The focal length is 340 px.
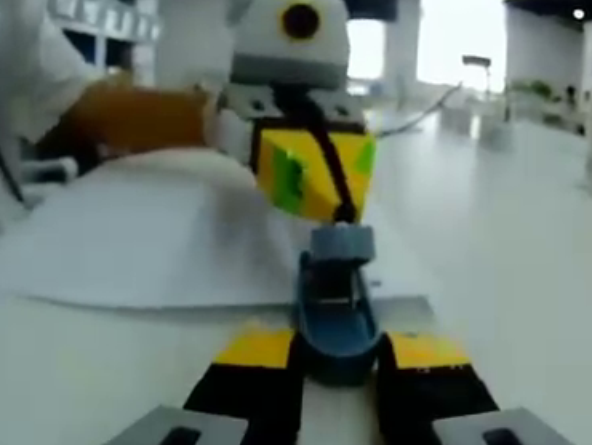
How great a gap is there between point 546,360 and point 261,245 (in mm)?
173

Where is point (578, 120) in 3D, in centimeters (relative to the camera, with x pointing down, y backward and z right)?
(-110.1, -284.3, 330.4)

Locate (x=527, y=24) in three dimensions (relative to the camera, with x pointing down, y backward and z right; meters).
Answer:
(-3.269, -4.029, 3.869)

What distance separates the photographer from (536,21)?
3.981 meters

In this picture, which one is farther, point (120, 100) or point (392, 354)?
point (120, 100)

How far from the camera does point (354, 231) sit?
10.6 centimetres

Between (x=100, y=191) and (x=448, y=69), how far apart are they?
5.253m

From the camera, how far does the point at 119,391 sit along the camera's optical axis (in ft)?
0.347

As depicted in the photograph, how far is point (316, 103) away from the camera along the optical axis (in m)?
0.190

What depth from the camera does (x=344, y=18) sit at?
7.04 inches

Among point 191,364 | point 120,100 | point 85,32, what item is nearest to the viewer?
point 191,364

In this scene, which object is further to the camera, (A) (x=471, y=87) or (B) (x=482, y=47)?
(B) (x=482, y=47)

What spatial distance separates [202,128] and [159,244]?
0.149m

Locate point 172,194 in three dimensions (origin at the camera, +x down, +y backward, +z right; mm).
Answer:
(-24, -304, -117)

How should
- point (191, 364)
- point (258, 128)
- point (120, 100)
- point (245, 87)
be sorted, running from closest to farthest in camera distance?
1. point (191, 364)
2. point (258, 128)
3. point (245, 87)
4. point (120, 100)

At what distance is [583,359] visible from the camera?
0.101 metres

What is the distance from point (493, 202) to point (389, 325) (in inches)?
8.18

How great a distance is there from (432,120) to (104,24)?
8.146 ft

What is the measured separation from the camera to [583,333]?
0.115 meters

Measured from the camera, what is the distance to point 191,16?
401.1cm

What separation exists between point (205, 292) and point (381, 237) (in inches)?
4.77

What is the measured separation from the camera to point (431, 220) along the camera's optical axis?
25.0 cm
